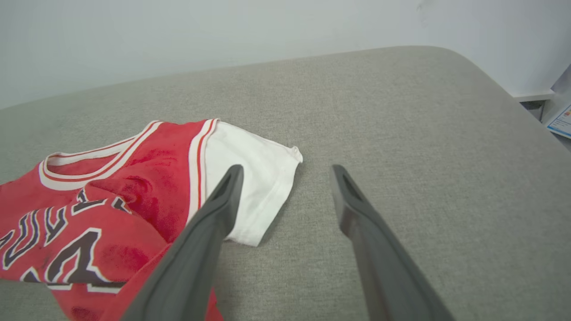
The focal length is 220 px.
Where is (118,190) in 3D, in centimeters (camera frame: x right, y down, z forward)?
(-15.1, 3.0, 19.5)

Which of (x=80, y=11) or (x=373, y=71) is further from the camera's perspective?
(x=80, y=11)

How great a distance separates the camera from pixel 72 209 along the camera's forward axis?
16.2 cm

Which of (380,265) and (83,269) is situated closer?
(380,265)

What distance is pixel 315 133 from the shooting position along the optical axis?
0.260 meters

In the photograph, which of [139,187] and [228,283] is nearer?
[228,283]

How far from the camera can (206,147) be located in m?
0.235

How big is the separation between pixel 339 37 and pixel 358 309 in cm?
56.2

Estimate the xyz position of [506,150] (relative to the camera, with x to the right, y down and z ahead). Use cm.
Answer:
(23.8, -0.8, 22.3)

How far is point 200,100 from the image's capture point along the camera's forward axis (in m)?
0.334

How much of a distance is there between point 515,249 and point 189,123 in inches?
13.71

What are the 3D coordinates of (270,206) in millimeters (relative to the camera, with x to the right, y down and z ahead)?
(-12, 43, 196)

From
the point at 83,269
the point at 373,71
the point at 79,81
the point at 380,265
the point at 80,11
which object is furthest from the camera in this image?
the point at 79,81

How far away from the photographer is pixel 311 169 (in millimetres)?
229

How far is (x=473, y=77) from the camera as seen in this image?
12.51 inches

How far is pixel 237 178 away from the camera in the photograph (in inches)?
3.81

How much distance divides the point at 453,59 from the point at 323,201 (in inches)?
14.22

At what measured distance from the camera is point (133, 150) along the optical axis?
0.255 meters

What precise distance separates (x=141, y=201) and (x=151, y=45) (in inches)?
19.85

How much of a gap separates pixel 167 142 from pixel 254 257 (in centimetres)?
16.2

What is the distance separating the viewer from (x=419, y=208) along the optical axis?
0.193 metres

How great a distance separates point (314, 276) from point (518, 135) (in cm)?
27.8

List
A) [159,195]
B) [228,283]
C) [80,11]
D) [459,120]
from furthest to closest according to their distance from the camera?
[80,11] > [459,120] > [159,195] > [228,283]
